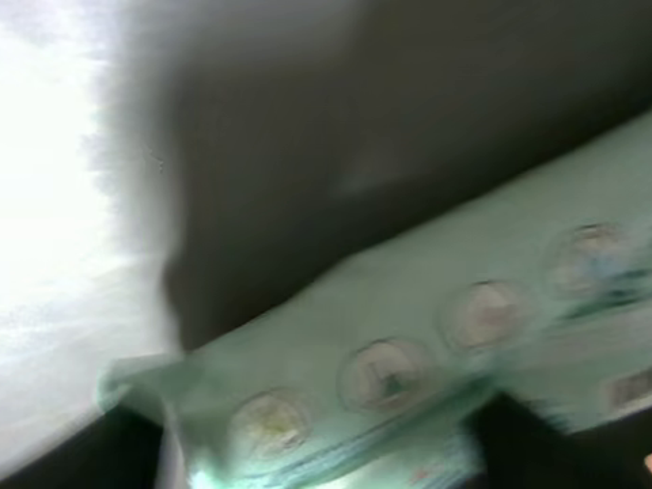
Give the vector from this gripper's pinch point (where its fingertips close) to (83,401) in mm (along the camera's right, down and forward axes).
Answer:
(-53, 2, 5)

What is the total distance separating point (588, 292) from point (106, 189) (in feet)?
0.280

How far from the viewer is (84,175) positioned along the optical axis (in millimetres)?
71

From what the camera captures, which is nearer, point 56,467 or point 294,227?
point 56,467

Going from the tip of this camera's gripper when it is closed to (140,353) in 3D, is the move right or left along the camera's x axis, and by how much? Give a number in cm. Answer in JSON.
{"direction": "left", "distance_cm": 3.7}

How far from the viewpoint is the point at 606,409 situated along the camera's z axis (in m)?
0.091

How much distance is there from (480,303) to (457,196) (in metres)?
0.021

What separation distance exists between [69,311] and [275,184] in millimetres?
49

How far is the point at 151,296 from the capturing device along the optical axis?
0.283 ft

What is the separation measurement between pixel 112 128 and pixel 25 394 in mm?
68

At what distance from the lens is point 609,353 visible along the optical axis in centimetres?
8.5

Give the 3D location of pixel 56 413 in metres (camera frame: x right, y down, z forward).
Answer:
(-0.063, 0.040, 0.101)

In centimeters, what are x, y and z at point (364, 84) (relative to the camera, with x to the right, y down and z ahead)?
(0.6, -2.5, 7.0)

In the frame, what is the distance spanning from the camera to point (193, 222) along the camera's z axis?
0.079m

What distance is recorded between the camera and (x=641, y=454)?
123 mm

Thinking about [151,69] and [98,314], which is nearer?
[151,69]

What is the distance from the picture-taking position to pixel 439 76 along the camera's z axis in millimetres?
71

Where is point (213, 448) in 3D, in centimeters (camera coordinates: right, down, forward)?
(-1.9, 3.4, 7.3)

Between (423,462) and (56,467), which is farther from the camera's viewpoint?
(423,462)

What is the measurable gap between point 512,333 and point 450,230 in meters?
0.021

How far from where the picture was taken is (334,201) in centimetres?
8.1

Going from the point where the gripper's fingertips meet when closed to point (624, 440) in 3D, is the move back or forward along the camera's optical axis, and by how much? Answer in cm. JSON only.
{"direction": "forward", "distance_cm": 2.7}

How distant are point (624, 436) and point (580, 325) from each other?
2.58 inches

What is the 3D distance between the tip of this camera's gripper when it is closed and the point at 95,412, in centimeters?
5.3

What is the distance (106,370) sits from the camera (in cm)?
9.6
